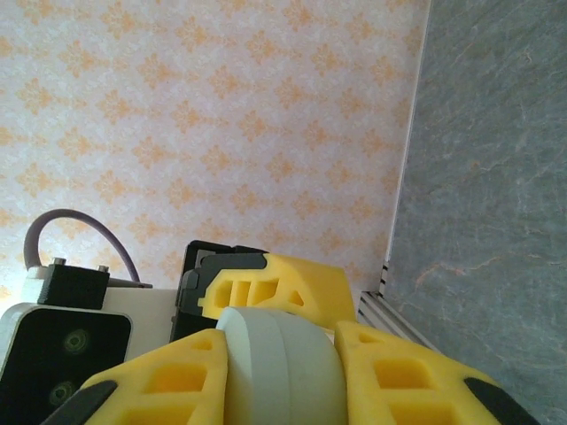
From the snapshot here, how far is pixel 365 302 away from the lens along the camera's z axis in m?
0.753

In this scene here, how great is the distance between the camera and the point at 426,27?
0.611 metres

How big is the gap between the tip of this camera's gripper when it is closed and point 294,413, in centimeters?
2.8

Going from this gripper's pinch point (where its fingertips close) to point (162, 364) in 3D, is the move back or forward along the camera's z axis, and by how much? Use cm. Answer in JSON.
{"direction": "back", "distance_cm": 2.4}

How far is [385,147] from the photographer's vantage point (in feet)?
2.370

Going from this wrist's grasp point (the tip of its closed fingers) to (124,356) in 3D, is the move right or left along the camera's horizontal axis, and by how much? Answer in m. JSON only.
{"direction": "left", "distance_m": 0.069}

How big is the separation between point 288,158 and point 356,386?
2.095 ft

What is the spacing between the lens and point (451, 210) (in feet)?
1.665

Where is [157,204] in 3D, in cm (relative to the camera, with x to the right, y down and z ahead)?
(-24.4, -0.9, 65.0)

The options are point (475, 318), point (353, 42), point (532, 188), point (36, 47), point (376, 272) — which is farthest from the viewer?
point (376, 272)

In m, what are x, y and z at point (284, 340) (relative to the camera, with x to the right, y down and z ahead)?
(0.000, 0.028, 0.075)

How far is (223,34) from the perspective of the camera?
622mm

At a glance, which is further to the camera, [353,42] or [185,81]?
[353,42]

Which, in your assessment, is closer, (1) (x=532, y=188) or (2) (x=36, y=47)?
(1) (x=532, y=188)

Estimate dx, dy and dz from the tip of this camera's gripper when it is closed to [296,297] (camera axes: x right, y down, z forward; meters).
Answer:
(0.003, -0.007, 0.020)

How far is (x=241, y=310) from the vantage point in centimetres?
8.6

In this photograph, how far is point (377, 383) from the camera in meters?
0.062

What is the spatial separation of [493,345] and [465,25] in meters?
0.448

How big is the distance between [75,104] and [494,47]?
65.4 centimetres

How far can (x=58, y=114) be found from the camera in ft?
1.938

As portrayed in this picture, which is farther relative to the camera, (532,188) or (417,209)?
(417,209)

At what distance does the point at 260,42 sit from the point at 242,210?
31.6 cm

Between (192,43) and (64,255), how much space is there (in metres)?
0.451

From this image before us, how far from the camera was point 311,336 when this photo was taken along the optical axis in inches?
3.13

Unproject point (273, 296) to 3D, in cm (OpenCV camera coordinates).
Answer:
(-0.5, 3.1, 12.2)

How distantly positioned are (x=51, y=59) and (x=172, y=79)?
194 mm

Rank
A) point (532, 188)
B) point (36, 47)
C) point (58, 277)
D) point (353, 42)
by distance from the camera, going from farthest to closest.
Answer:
point (353, 42)
point (36, 47)
point (532, 188)
point (58, 277)
